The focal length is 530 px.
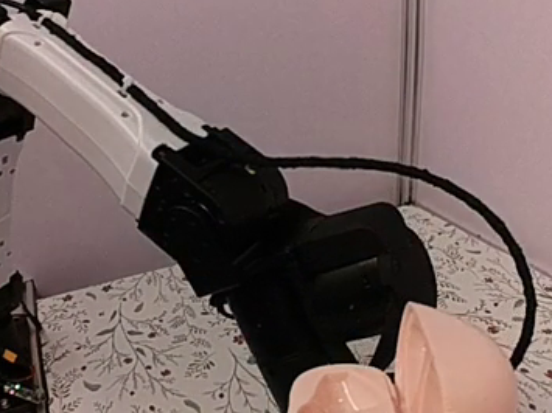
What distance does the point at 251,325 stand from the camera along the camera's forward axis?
0.308m

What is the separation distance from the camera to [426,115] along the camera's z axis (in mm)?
971

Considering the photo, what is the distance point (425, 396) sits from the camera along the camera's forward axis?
0.075m

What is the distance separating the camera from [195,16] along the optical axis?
2.565ft

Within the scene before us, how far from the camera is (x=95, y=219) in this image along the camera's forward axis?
2.714ft

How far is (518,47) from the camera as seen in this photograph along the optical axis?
2.403 ft

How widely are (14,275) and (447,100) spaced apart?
2.463ft

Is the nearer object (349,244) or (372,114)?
(349,244)

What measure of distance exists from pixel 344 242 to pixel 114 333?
1.624 feet

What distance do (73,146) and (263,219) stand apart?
13.7cm

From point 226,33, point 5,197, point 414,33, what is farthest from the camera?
point 414,33

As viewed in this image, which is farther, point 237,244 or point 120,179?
point 120,179

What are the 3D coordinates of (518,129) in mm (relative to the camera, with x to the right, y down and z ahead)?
(379, -124, 767)

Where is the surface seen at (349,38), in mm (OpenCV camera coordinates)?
(126, -301, 908)

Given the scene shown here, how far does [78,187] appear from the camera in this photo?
79.6cm

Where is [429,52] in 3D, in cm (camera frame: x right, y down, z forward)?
(28.1, -28.9, 92.6)

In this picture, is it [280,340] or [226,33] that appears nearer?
[280,340]

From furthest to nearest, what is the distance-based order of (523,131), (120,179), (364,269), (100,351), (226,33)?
(226,33)
(523,131)
(100,351)
(120,179)
(364,269)

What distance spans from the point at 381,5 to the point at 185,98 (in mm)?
397

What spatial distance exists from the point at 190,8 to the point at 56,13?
1.436 feet

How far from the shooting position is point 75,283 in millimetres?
842

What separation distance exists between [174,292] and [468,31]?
63.4 cm

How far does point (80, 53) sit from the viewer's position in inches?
13.13
